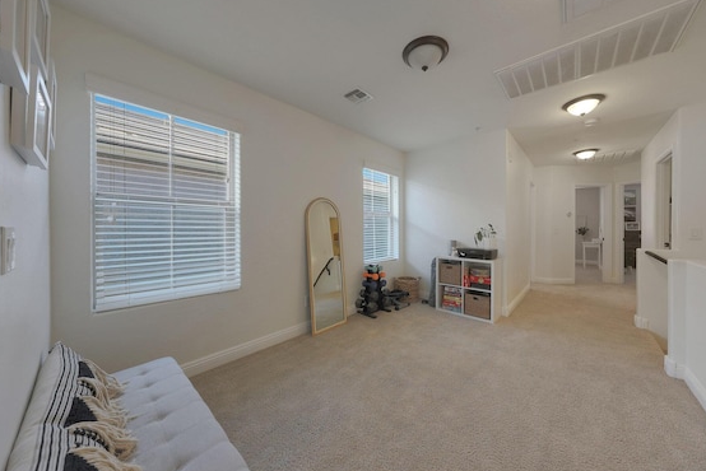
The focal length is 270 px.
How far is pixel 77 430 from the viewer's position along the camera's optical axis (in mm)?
1012

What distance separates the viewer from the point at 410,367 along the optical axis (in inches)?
92.9

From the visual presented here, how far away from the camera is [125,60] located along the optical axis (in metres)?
2.03

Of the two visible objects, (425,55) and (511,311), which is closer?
(425,55)

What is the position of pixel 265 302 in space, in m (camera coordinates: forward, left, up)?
(2.82, 0.86, -0.67)

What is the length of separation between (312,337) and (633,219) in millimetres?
9124

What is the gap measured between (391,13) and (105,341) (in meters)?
2.86

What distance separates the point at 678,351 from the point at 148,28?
4620 mm

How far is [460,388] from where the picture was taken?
2030 mm

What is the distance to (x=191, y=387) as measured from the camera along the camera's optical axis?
60.9 inches

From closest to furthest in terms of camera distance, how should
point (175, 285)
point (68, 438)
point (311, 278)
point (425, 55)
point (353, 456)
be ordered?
point (68, 438)
point (353, 456)
point (425, 55)
point (175, 285)
point (311, 278)

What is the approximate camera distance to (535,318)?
3.42 metres

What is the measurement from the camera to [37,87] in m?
1.04

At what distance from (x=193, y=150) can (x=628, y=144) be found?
5716 millimetres

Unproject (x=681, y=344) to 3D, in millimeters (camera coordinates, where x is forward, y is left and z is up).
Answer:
(2009, -2620, -867)

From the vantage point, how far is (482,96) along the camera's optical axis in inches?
103

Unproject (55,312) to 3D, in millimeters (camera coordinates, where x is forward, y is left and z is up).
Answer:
(1837, 1832, -476)

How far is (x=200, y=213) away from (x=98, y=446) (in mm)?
1750

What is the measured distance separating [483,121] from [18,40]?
360cm

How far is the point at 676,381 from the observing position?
1.98 metres

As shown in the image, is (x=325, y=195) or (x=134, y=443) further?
(x=325, y=195)

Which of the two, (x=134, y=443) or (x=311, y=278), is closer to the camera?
(x=134, y=443)

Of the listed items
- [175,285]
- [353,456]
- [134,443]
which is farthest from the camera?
[175,285]
